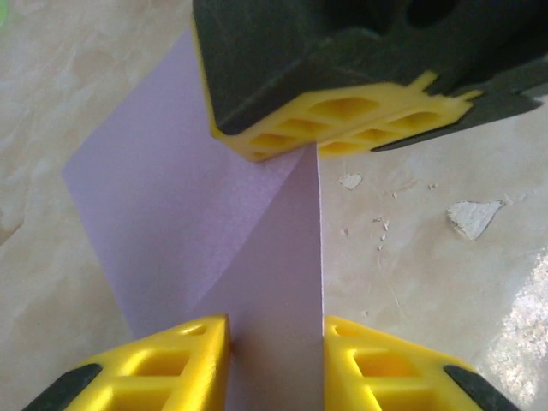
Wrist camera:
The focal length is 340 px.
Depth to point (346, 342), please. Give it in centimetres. Its depth is about 7.5cm.
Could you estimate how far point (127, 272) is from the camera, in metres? It's 0.140m away.
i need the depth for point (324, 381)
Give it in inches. About 3.1in.
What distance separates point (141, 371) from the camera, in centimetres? 7.1cm, roughly.
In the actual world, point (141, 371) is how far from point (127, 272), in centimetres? They're about 7.7cm apart.
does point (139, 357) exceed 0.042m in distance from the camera Yes
